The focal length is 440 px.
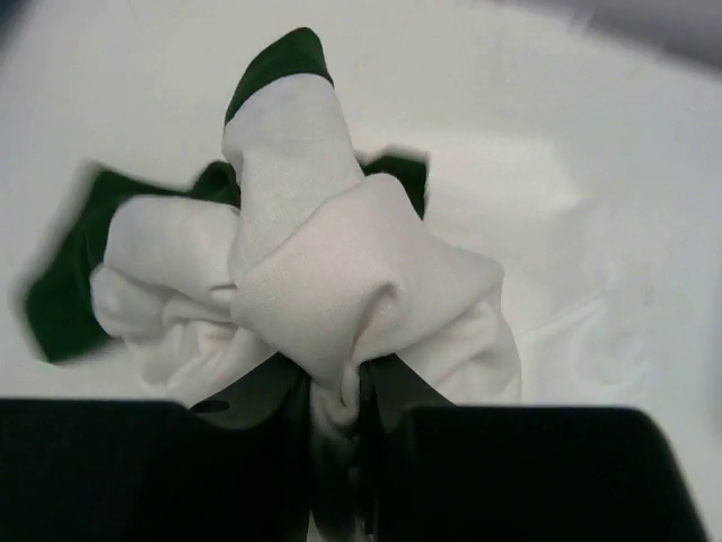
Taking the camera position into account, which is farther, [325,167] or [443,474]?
[325,167]

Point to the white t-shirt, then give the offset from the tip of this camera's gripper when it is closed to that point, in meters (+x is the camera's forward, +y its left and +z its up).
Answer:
(339,282), offset (-0.045, -0.001, 0.015)

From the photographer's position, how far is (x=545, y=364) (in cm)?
34.1

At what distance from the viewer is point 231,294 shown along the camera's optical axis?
0.121 meters

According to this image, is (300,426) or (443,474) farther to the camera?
(300,426)

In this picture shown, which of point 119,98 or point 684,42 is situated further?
point 684,42

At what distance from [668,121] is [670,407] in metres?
0.250

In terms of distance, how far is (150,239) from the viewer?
0.137 meters

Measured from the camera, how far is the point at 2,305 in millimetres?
325

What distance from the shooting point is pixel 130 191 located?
33.6 centimetres

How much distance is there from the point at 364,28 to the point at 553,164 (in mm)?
204

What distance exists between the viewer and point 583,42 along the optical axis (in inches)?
15.89

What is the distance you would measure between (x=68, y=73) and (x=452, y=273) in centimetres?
40.0

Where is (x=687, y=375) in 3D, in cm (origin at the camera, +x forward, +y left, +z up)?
(35.2, -26.3, -7.9)

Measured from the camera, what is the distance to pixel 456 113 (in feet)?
1.247

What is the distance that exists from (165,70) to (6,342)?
24.7 centimetres

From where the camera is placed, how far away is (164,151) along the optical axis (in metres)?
0.355

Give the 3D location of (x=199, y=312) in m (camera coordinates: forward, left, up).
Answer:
(0.135, 0.050, -0.011)
